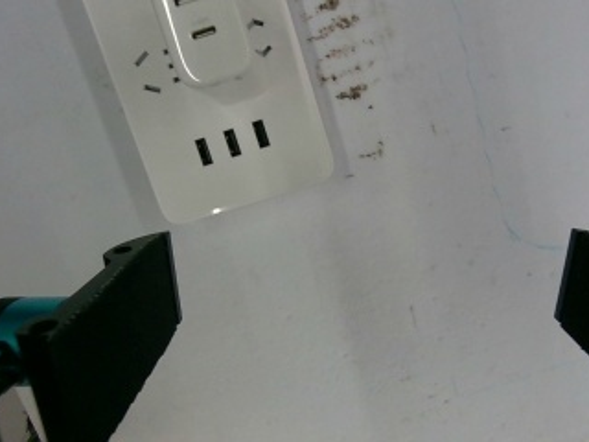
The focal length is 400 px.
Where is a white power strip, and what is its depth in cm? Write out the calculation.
Location: (203, 56)
Opposite edges: (125, 115), (303, 60)
Size in pixels = √((303 - 125)² + (115 - 60)²) = 186 px
Real size ≈ 8.5 cm
Depth = focal length × real size / size in pixels = 400 × 8.5 / 186 = 18.3 cm
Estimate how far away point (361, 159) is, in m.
0.22
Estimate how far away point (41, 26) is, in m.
0.20
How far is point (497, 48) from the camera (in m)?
0.21
